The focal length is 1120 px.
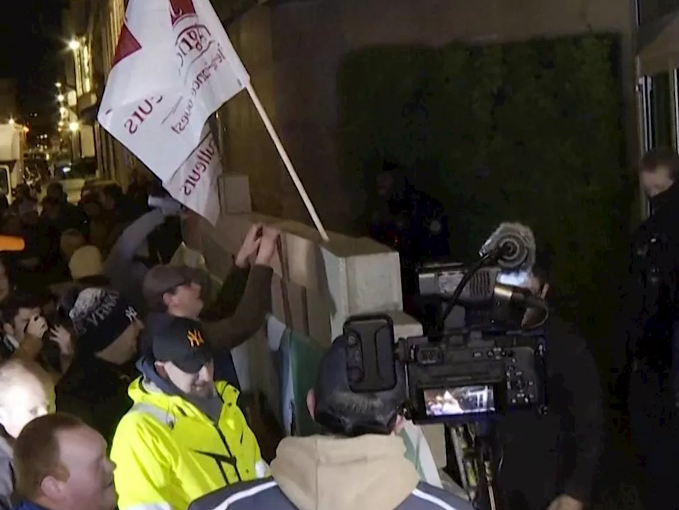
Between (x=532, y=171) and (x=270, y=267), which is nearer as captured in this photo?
(x=270, y=267)

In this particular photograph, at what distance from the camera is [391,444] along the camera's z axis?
2.45 m

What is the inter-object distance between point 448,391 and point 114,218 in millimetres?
7907

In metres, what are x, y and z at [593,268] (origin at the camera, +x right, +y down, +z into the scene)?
(1.95, 0.10, 8.64)

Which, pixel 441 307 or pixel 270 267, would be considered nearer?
pixel 441 307

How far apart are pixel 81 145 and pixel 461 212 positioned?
4426cm

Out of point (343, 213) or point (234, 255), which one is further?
point (343, 213)

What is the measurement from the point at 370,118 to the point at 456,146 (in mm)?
751

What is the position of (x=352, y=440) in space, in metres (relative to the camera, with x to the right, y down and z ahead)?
(0.03, 0.40, 2.41)

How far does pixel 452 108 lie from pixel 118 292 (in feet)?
14.5

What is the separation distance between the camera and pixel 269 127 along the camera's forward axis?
4.45m

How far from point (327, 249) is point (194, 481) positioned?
1.20m

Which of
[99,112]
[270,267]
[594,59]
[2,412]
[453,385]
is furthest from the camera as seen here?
[594,59]

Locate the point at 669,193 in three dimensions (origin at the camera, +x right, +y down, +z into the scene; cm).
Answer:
(170, -32, 577)

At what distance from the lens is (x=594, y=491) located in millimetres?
6351

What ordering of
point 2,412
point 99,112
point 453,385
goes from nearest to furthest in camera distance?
point 453,385 → point 2,412 → point 99,112

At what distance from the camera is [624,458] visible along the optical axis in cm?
683

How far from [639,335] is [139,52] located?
3129mm

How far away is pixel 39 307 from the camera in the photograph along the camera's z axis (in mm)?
5349

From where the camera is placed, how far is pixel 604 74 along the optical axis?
858cm

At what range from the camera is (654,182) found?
5.83m

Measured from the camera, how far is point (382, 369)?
265cm

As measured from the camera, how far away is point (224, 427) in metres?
3.66
